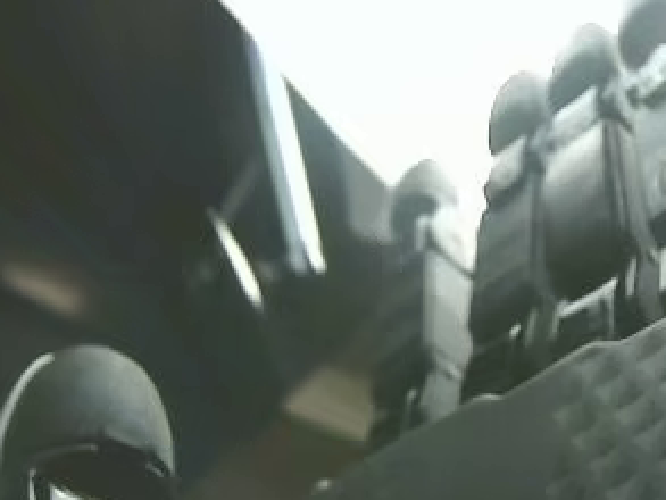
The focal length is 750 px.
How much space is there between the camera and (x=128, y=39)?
2.428ft

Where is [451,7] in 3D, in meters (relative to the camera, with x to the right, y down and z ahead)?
(0.089, -0.184, 0.562)

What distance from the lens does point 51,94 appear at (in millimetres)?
797

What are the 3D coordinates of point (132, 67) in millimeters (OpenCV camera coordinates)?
(-188, -175, 759)

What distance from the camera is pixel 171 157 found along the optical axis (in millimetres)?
810

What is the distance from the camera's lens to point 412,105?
0.640m

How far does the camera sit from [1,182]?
840mm

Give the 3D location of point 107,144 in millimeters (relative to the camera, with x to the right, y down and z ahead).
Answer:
(-226, -108, 815)

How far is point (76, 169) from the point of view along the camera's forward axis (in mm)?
834

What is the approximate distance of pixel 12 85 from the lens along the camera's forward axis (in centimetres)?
79.8

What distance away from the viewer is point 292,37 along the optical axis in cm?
63.3

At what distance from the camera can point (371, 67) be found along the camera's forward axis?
627 millimetres
